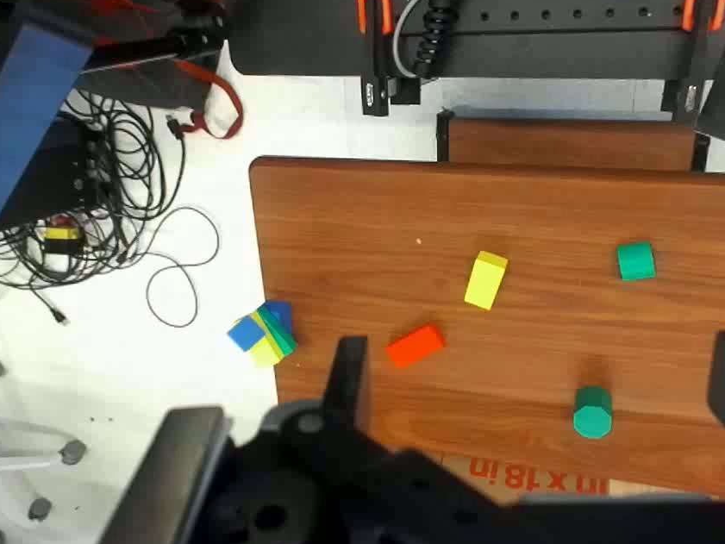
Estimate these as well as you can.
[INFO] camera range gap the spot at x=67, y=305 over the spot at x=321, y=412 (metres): 1.9
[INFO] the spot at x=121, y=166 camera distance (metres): 1.8
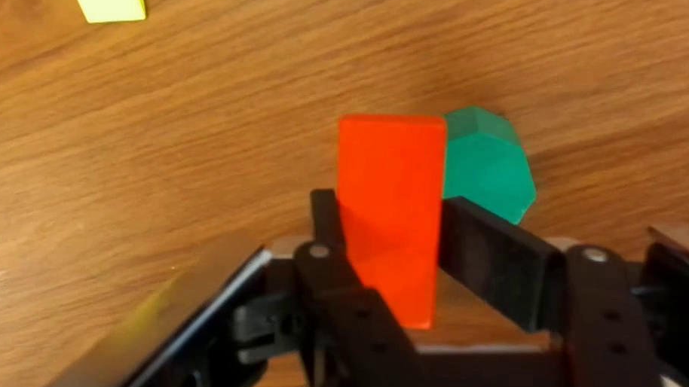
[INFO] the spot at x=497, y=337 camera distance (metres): 0.3
